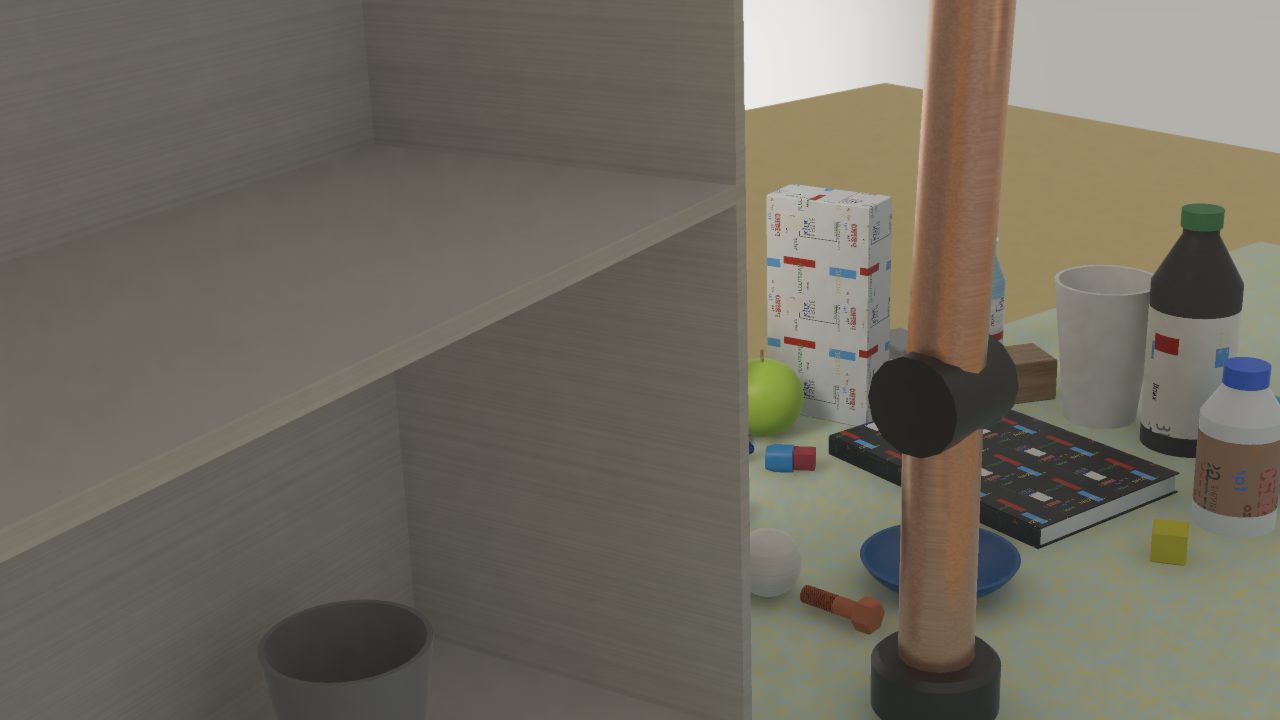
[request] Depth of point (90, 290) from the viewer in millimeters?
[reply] 687 millimeters.
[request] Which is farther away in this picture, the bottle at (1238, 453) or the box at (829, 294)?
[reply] The box.
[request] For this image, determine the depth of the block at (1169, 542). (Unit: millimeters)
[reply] 1098 millimeters.
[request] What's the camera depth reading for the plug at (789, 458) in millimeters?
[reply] 1254 millimeters.
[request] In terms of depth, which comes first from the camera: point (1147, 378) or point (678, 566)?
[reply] Point (678, 566).
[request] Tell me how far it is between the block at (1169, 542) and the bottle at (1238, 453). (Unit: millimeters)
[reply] 79 millimeters.
